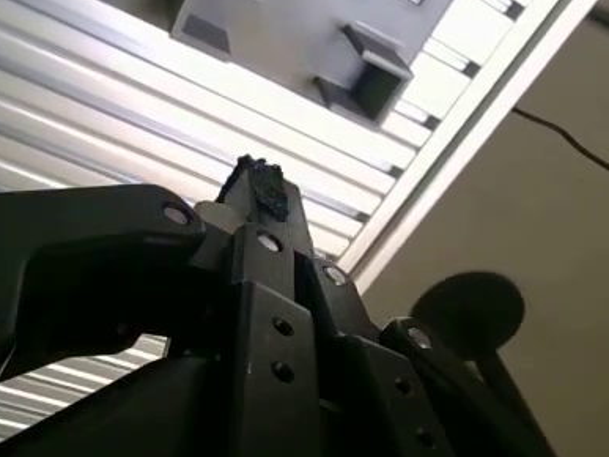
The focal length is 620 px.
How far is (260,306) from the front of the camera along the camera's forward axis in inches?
3.67

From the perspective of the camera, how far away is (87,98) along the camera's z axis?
1.149ft

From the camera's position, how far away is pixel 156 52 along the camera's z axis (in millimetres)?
343

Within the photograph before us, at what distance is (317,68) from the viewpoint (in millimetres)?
361

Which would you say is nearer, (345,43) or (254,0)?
(254,0)

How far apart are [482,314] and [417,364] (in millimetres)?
1629

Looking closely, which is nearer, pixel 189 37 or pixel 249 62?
pixel 189 37

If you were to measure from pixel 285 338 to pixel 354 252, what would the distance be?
367 mm

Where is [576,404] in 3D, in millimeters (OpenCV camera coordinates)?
(850, 552, 2045)

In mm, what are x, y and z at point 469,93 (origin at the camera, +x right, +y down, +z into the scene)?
(102, -84, 398)

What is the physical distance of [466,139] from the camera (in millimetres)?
415

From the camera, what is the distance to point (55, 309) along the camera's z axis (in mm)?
90

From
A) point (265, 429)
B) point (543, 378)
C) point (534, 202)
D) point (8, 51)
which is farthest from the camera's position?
point (543, 378)

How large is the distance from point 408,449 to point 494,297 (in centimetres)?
164.3

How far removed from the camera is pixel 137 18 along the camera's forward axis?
12.89 inches

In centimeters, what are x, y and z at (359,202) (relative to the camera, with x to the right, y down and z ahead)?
(3.7, -1.8, 43.0)

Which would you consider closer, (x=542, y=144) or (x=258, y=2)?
(x=258, y=2)

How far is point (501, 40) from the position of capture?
0.380m

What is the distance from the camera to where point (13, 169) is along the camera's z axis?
14.43 inches

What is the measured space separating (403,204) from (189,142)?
0.158m

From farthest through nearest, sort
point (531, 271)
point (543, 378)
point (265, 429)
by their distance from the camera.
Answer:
1. point (543, 378)
2. point (531, 271)
3. point (265, 429)

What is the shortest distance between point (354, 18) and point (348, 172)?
0.104 metres
